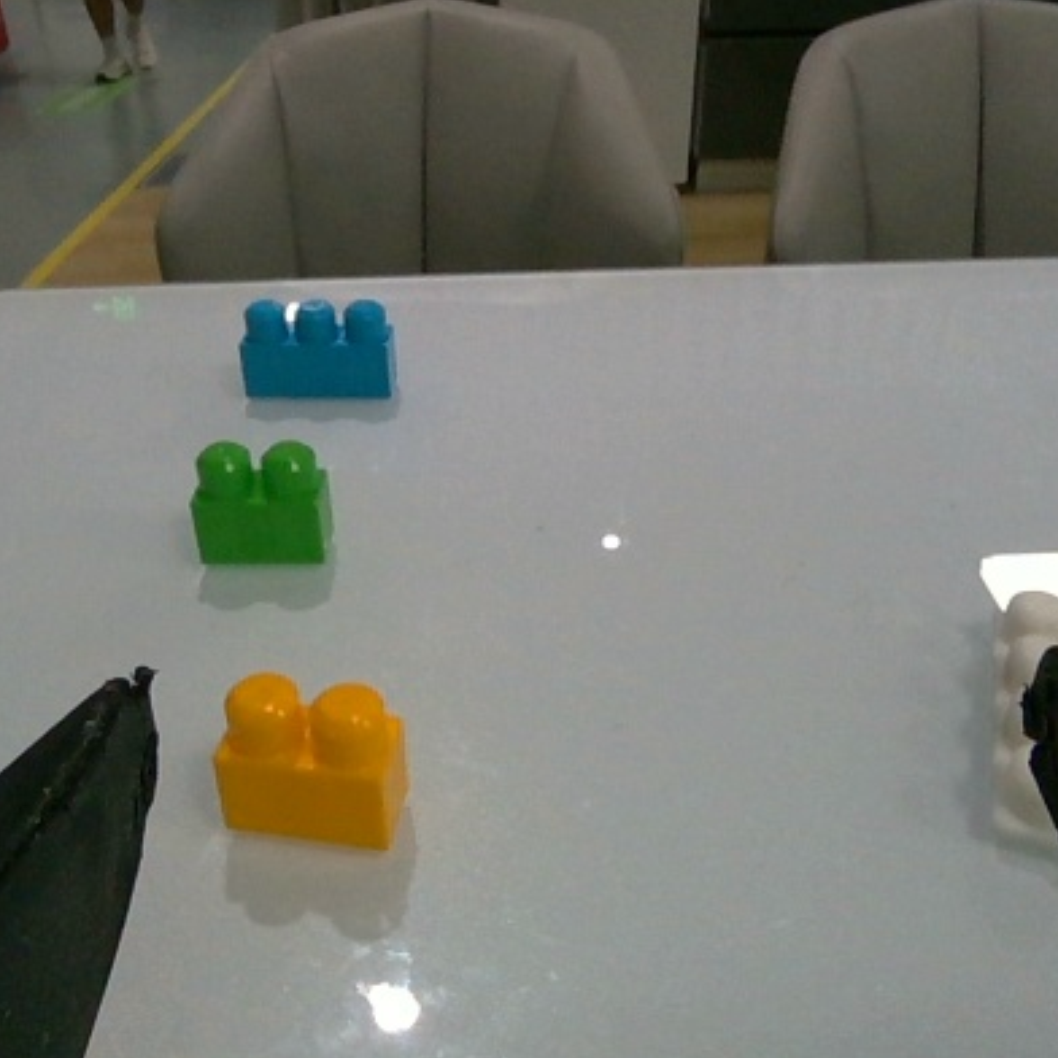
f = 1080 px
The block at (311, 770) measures 2.7 inches across.
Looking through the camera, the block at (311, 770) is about 15.1 inches away.
